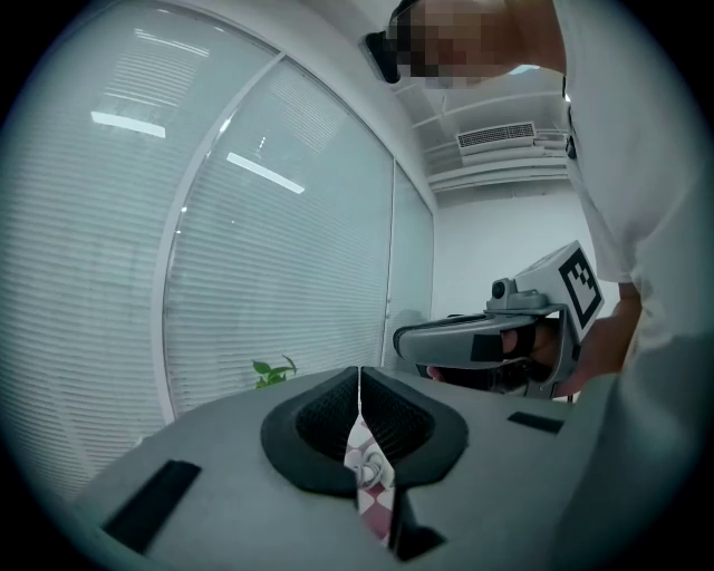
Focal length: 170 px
Looking through the camera, the surface at 329,345 is about 74 cm away.
Looking through the camera, the surface at 376,147 is about 104 cm away.
Looking through the camera, the surface at 443,350 is about 11 cm away.
Looking through the camera, the surface at 372,301 is about 98 cm away.
Looking through the camera, the surface at 428,221 is about 188 cm away.
Looking through the camera, the surface at 363,148 is about 91 cm away.
In camera coordinates, the surface at 347,422 has a depth of 9 cm.
The surface at 376,147 and the surface at 428,221 are 115 cm apart.
